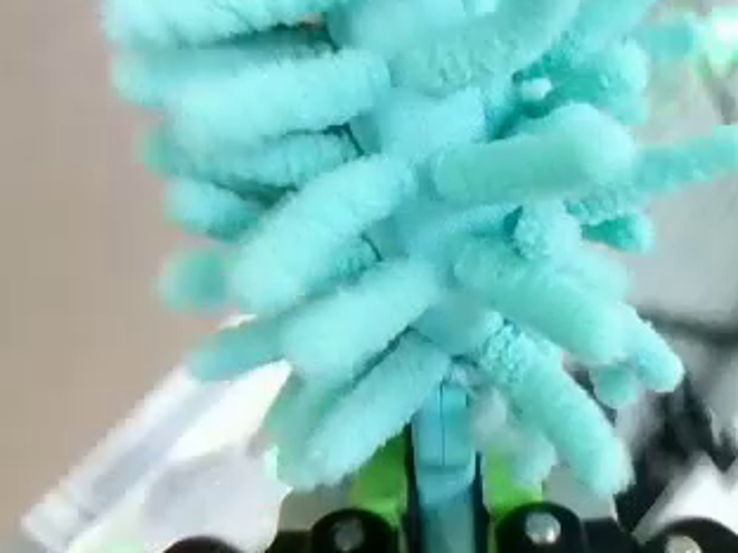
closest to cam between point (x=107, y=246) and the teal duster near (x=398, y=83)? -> The teal duster near (x=398, y=83) is closer to the camera.
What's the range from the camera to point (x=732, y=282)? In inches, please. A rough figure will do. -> I'd say 40 inches.
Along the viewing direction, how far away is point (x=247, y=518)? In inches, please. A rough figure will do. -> 25 inches.
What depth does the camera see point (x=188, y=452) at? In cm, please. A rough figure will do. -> Approximately 70 centimeters.
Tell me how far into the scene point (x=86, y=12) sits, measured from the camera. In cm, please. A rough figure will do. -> The camera is 50 centimeters from point (x=86, y=12).
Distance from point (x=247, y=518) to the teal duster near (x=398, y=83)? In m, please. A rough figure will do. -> Estimated: 0.58 meters.
